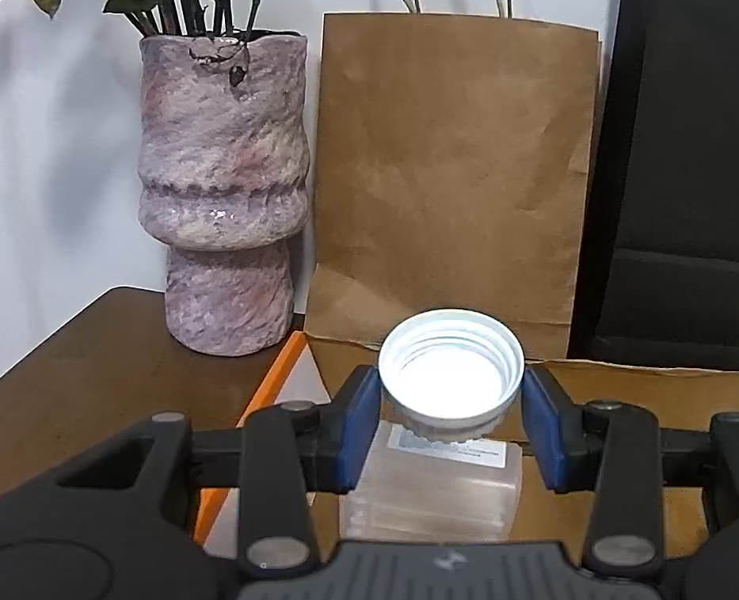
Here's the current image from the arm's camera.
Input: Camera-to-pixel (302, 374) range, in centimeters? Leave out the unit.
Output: 34.3
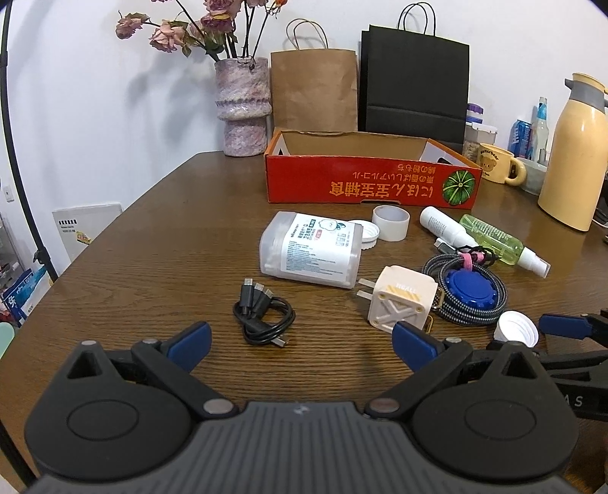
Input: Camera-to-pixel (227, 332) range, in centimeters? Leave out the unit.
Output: 20.6
